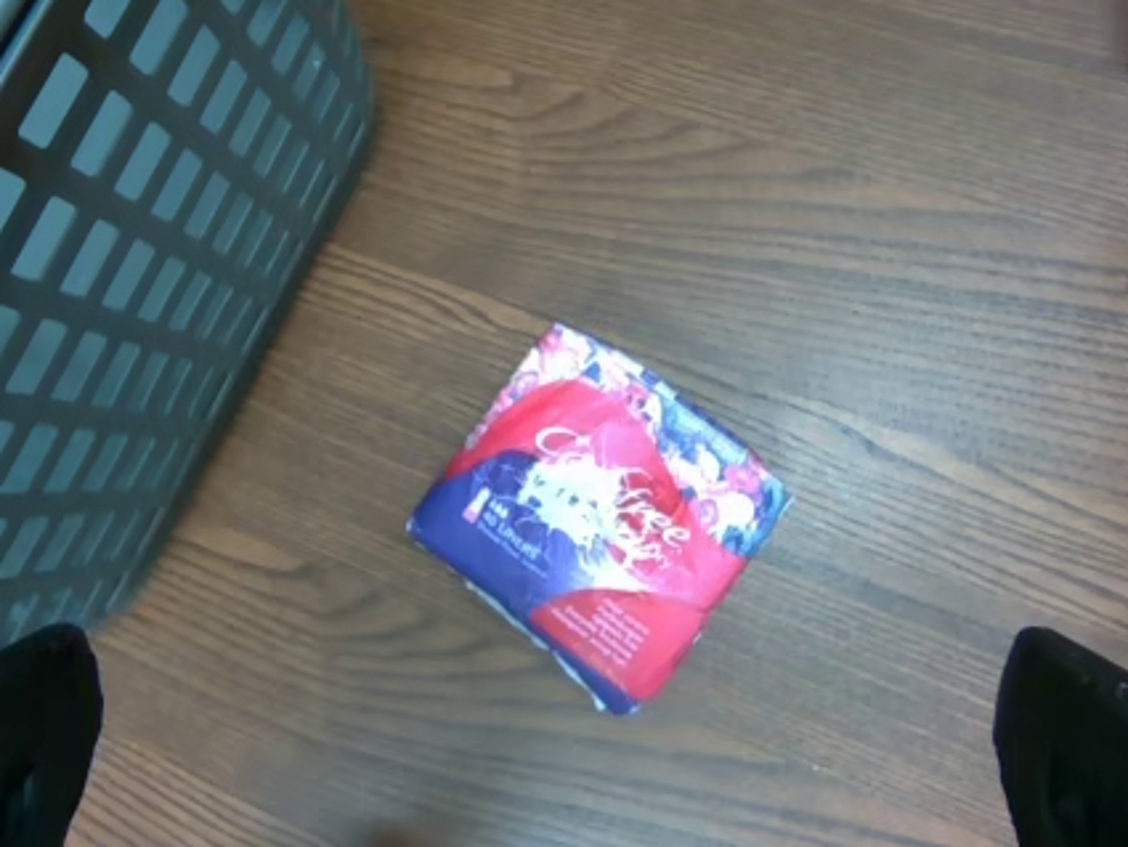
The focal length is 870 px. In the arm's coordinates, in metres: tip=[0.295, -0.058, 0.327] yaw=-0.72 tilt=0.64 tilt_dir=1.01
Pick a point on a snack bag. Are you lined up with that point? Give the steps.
Snack bag: pixel (598, 513)
Going straight down, the gripper lands at: (604, 562)
Offset right in the picture ~ -0.003 m
Offset up in the picture ~ 0.020 m
Picture right, in the arm's axes = (cos(yaw), sin(yaw)) = (cos(-0.72), sin(-0.72)) = (0.752, -0.659)
Picture up, in the arm's axes = (-sin(yaw), cos(yaw)) = (0.659, 0.752)
Move = offset right * picture right + offset up * picture up = -0.003 * (0.752, -0.659) + 0.020 * (0.659, 0.752) = (0.011, 0.017) m
Goal = tip + move = (0.295, -0.058) + (0.011, 0.017) = (0.306, -0.041) m
Length of the move = sqrt(0.011**2 + 0.017**2) = 0.02025 m
Lined up (within 0.02 m)? 0.02025 >= 0.02, so no
